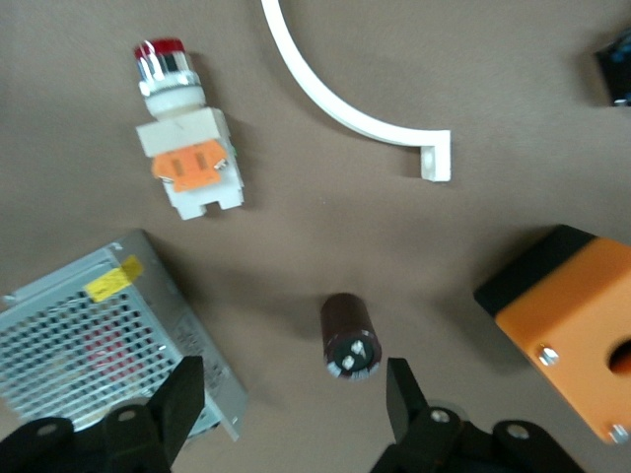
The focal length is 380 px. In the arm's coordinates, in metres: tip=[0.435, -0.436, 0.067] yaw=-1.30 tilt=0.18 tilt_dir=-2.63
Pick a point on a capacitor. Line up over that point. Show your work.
Capacitor: at (349, 337)
Where the gripper would land: (296, 314)
Error right in the picture ≈ 0.026 m
Error up in the picture ≈ 0.008 m (measured parallel to the ground, though from here the point appears below the landing spot)
Picture right, in the arm's axes = (cos(yaw), sin(yaw)) = (cos(-1.30), sin(-1.30)) = (0.267, -0.964)
Picture up, in the arm's axes = (-sin(yaw), cos(yaw)) = (0.964, 0.267)
Move = error right × picture right + error up × picture up = 0.026 × (0.267, -0.964) + 0.008 × (0.964, 0.267) = (0.015, -0.023) m
Target = tip + move = (0.435, -0.436) + (0.015, -0.023) = (0.450, -0.459) m
Length of the move = √(0.015² + (-0.023)²) = 0.027 m
Lined up before the move (within 0.02 m)? 0.027 ≥ 0.02, so no
